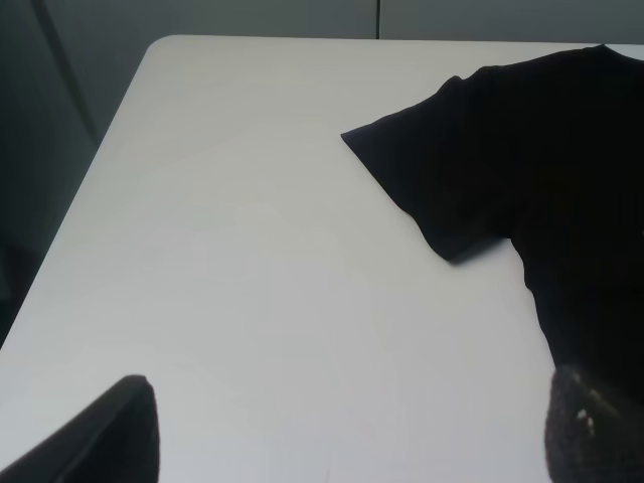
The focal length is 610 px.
In terms of distance to the camera, between the spot at pixel (x=565, y=350) and the spot at pixel (x=226, y=104) the larger belongs to the spot at pixel (x=226, y=104).
The camera sees the spot at pixel (x=83, y=56) at a depth of 0.787 m.
In camera coordinates, the spot at pixel (x=388, y=174) has a depth of 0.501 m.
In camera coordinates, the spot at pixel (x=44, y=366) has a depth of 0.385 m.
Weighing the spot at pixel (x=319, y=34) against the spot at pixel (x=431, y=343) for camera distance, the nearer is the spot at pixel (x=431, y=343).
